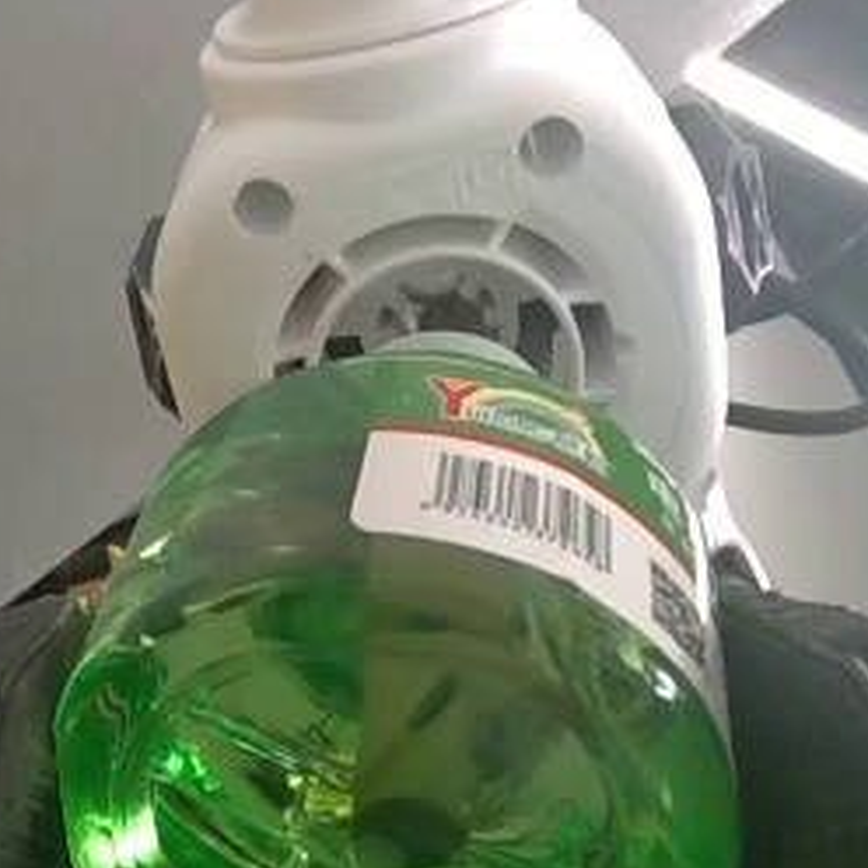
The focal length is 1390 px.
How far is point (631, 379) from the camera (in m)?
0.133
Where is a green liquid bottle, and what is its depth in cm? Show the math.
Location: (393, 754)
Edge pixels: (58, 742), (719, 665)
Size in the image = sqrt((719 - 58)**2 + (742 - 665)**2) = 665 px
True size ~ 4.1 cm
Distance = focal length * true size / size in the image = 1390 * 4.1 / 665 = 8.6 cm
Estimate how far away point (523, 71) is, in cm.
12.0
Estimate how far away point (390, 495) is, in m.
0.083
